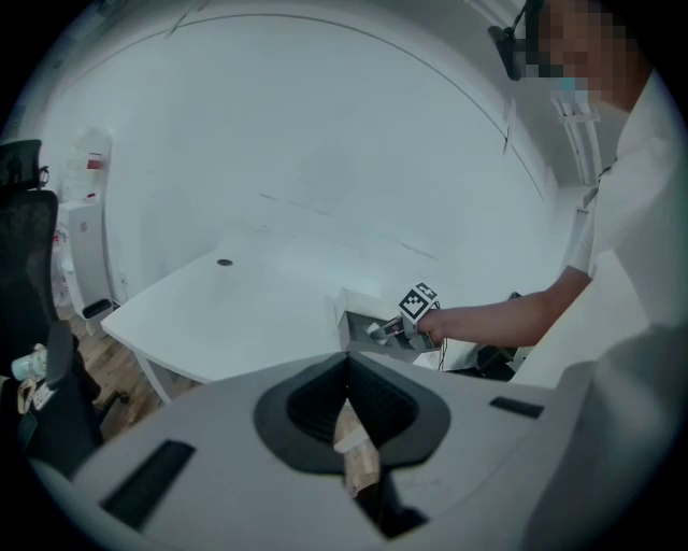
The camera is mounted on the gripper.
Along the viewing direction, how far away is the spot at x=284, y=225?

67.6 centimeters

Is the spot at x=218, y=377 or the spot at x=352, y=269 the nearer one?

the spot at x=218, y=377

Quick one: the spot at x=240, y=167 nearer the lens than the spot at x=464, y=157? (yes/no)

yes

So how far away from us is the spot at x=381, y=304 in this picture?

61.3 centimeters

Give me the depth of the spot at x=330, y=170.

62.6 centimeters

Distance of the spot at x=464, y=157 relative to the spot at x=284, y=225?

105.0 centimeters

